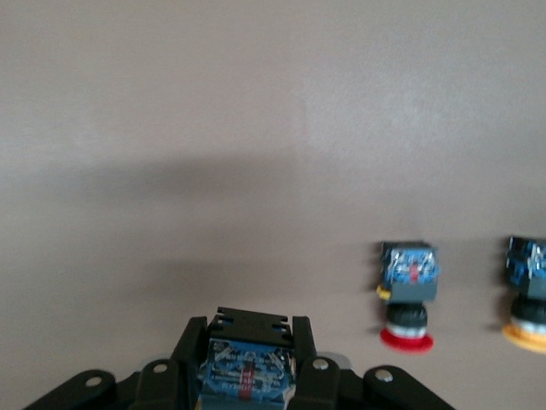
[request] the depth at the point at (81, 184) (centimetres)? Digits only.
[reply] 27.9
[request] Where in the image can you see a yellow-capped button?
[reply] (534, 297)
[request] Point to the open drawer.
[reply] open drawer not visible
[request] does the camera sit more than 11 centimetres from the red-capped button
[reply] yes
